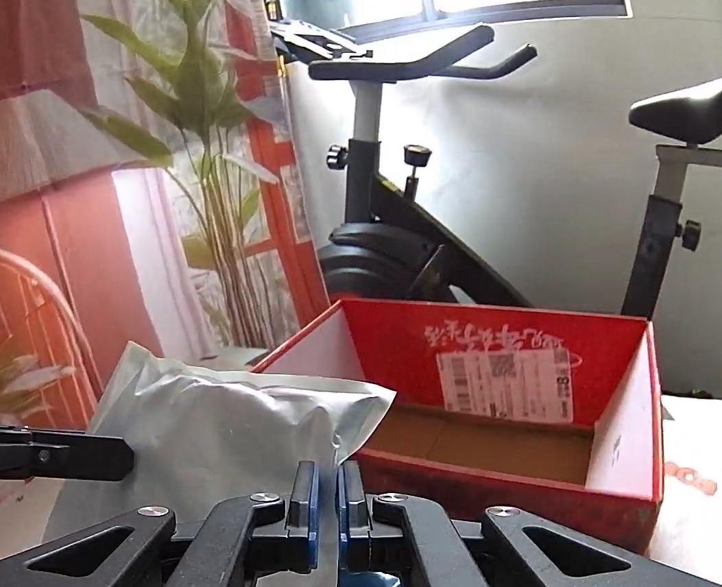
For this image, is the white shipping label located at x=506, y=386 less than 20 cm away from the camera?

nope

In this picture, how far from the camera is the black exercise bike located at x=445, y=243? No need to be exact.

99 cm

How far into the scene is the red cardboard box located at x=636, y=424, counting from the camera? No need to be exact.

31 cm

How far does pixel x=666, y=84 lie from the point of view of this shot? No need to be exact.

89 cm

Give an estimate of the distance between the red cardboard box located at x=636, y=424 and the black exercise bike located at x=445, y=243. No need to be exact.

70 cm

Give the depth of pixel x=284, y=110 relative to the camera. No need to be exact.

89 cm

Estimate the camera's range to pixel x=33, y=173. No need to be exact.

50 cm

